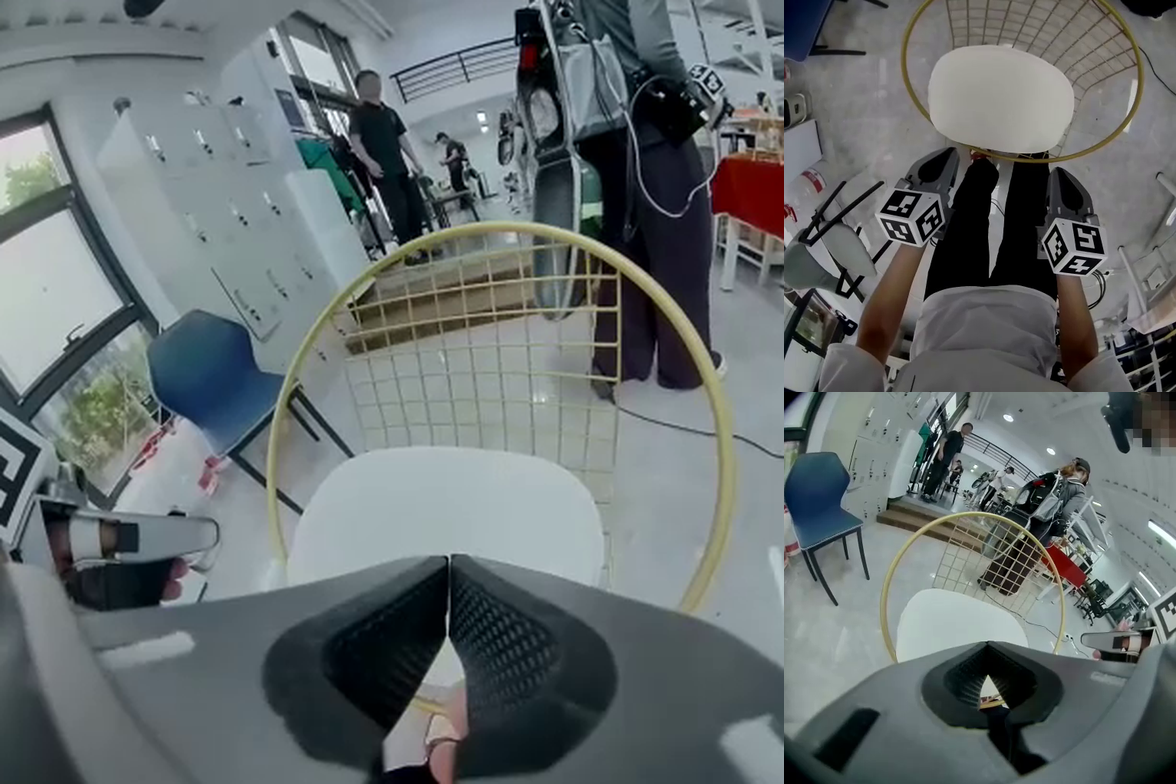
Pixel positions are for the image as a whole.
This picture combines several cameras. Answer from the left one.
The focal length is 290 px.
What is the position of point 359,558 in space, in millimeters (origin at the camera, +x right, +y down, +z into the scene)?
(-48, 211, 341)

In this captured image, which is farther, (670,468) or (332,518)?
(670,468)

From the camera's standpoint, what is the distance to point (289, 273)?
1721mm

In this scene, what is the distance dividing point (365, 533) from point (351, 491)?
7.5 cm

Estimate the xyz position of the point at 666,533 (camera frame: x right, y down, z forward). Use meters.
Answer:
(0.672, 0.353, 0.472)

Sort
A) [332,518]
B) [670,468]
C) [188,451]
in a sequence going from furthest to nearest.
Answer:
1. [188,451]
2. [670,468]
3. [332,518]

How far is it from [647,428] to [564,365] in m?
0.476

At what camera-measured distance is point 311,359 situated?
179.6cm

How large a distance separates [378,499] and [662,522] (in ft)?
2.403

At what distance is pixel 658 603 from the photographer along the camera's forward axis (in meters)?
0.376

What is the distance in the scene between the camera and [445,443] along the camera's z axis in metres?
1.093

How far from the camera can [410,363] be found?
1.695 m

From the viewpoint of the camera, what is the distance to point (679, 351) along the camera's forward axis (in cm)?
66.5

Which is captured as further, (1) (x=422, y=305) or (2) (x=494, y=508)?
(1) (x=422, y=305)

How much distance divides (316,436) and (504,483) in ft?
4.130

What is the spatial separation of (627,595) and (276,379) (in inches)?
51.66

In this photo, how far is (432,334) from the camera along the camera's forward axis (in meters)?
1.844

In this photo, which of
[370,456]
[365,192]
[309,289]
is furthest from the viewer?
[365,192]

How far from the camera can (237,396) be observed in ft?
3.905

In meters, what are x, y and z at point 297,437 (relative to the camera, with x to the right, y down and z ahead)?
(-0.520, 0.245, 1.593)

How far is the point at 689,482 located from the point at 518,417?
0.632 metres

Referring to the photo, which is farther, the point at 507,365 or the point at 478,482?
the point at 507,365

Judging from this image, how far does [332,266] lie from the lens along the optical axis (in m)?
2.052
